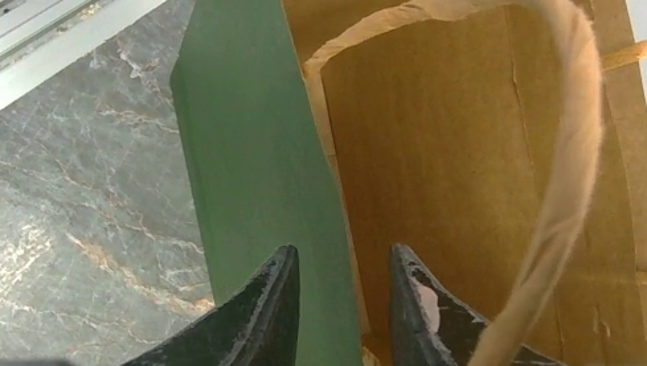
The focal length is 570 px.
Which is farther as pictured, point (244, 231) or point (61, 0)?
point (61, 0)

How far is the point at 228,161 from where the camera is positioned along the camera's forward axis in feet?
0.864

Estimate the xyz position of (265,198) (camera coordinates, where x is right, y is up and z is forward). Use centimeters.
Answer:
(-2.1, -0.6, 21.0)

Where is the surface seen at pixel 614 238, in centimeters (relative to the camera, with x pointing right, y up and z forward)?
(10.3, -2.0, 19.7)

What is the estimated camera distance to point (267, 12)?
0.533 feet

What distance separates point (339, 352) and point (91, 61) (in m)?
0.304

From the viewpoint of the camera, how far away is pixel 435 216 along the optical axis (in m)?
0.297

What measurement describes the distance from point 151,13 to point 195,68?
127 mm

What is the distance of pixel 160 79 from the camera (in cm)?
39.7

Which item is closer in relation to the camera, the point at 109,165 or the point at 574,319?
the point at 574,319

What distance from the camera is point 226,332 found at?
90mm

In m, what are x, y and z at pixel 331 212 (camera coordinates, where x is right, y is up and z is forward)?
(0.002, -0.007, 0.145)

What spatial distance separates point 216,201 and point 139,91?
0.119m

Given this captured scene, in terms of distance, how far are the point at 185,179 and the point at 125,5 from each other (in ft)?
0.419

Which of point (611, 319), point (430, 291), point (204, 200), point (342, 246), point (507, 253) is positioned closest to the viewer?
point (430, 291)

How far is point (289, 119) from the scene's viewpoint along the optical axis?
0.162m

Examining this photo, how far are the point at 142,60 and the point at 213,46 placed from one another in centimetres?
17.1

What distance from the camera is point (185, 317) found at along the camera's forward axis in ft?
1.273

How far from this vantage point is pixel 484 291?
0.899 ft

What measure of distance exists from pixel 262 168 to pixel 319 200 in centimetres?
5.8

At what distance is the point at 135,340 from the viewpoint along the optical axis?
1.234 ft

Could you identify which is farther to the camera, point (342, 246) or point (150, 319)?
point (150, 319)

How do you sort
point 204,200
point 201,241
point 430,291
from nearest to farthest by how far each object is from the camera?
point 430,291 → point 204,200 → point 201,241
